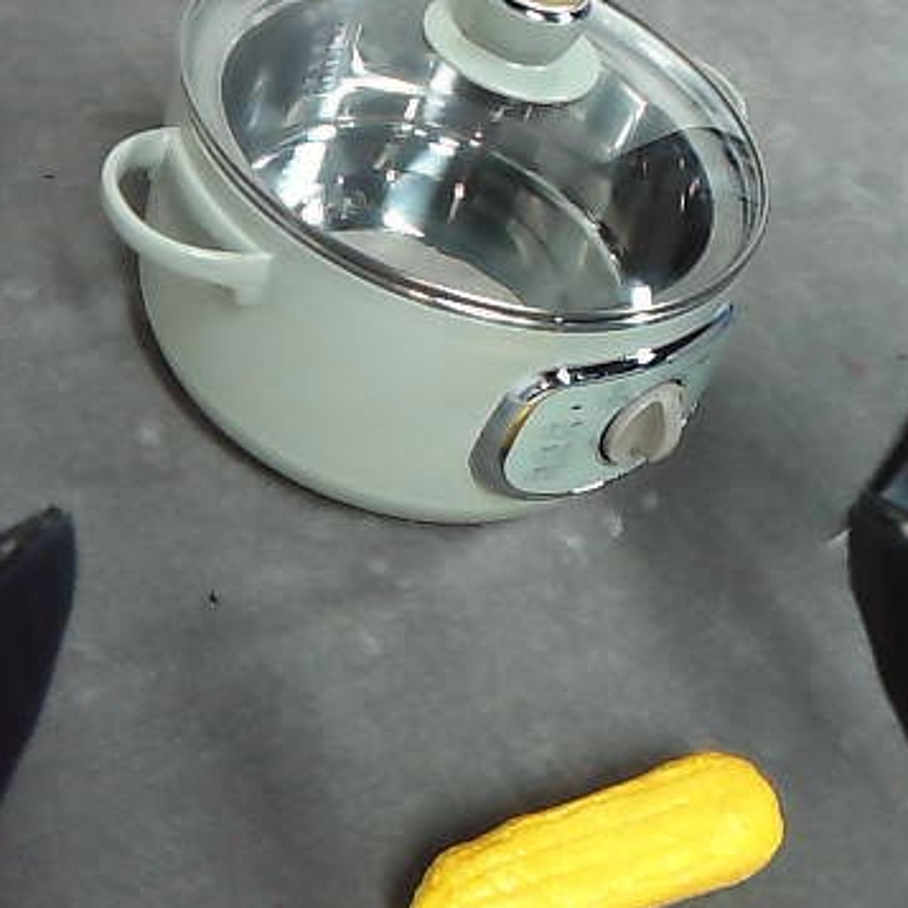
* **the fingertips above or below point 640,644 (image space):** above
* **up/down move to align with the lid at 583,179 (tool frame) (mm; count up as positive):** -65
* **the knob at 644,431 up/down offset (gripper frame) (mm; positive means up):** -121
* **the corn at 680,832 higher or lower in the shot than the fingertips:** lower
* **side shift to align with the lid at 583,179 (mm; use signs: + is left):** -58
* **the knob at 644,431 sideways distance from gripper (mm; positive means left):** -67
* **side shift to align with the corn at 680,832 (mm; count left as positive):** -71
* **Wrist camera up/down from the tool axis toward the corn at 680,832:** down
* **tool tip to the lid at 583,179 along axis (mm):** 426
